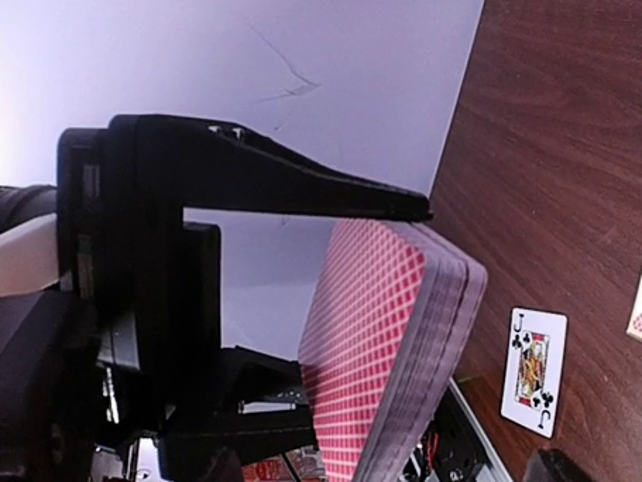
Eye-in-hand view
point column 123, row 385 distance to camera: 0.135 metres
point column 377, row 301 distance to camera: 0.107 metres
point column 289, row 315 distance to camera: 0.650 metres
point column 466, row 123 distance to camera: 0.453 metres
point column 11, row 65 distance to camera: 0.448 metres
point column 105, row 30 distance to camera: 0.449 metres
